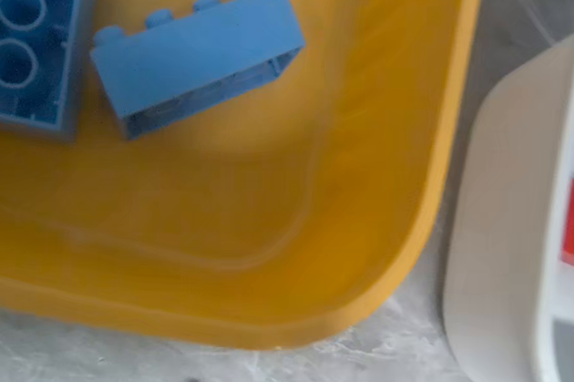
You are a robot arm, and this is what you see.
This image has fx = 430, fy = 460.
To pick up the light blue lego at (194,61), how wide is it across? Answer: 1.3 inches
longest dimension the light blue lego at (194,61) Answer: 2.5 inches
